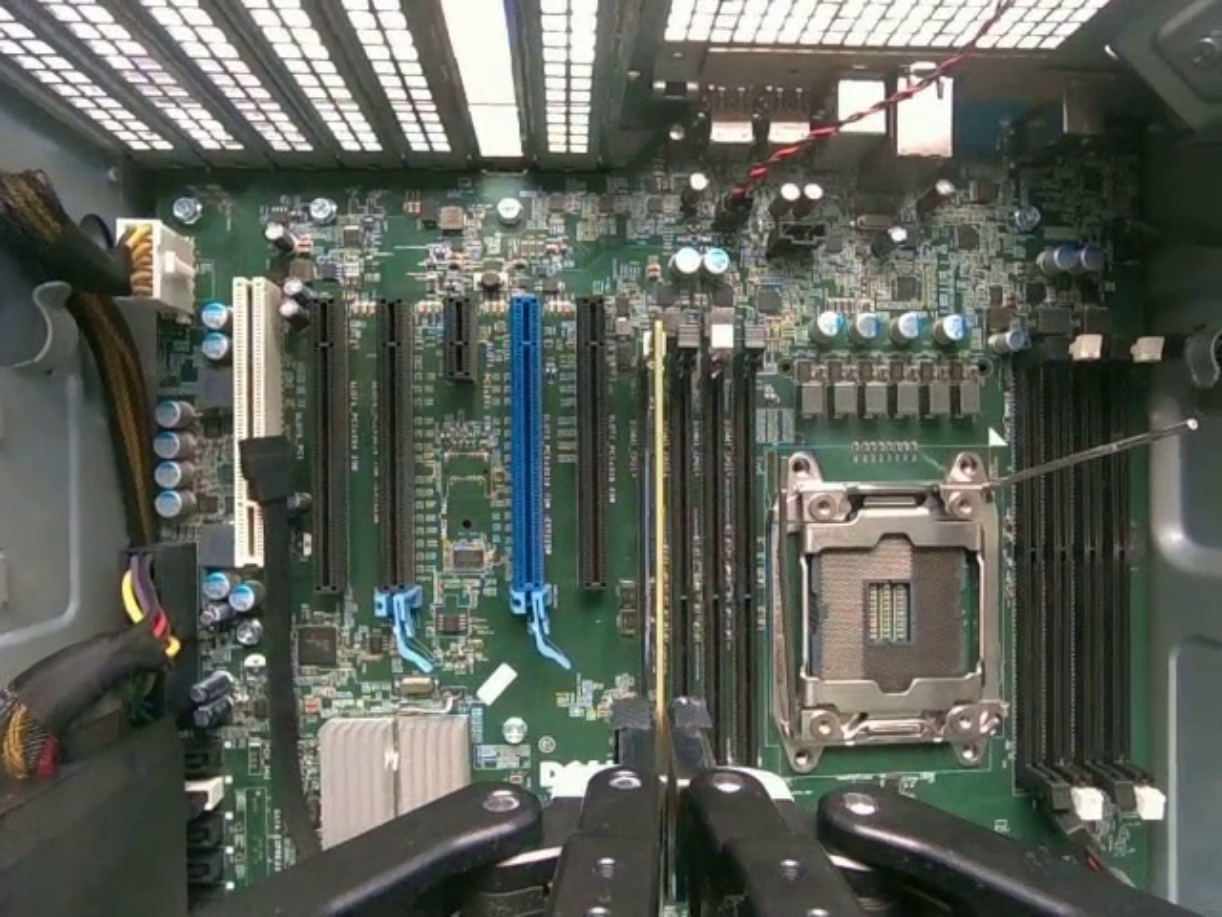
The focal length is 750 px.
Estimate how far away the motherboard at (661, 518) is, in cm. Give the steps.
Real span: about 32.1 cm
Endpoints: (167, 533), (1143, 504)
Span in pixels = sqrt((1143 - 167)^2 + (533 - 504)^2) = 976 px
Distance = focal length * real span / span in pixels = 750 * 32.1 / 976 = 24.7 cm
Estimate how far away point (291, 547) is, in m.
0.237
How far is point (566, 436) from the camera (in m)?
0.242
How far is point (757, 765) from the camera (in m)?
0.241
